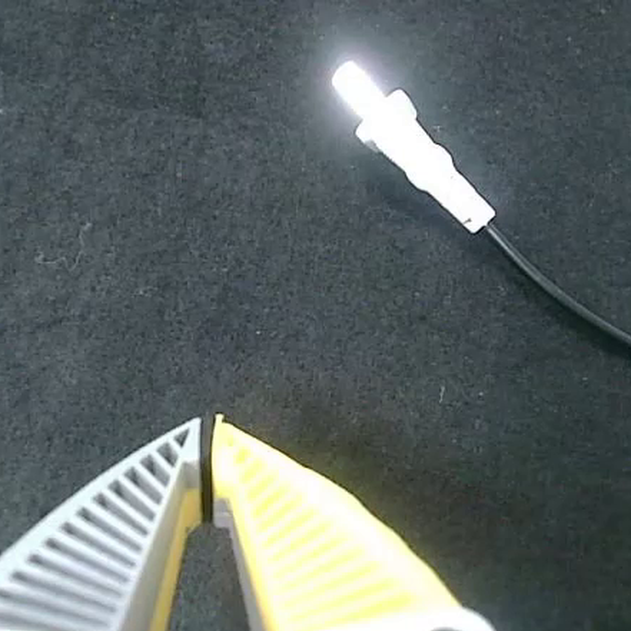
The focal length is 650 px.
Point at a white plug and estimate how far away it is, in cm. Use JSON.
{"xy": [391, 129], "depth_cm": 15.6}
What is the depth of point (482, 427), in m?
0.153
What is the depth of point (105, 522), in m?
0.098
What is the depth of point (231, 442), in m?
0.122
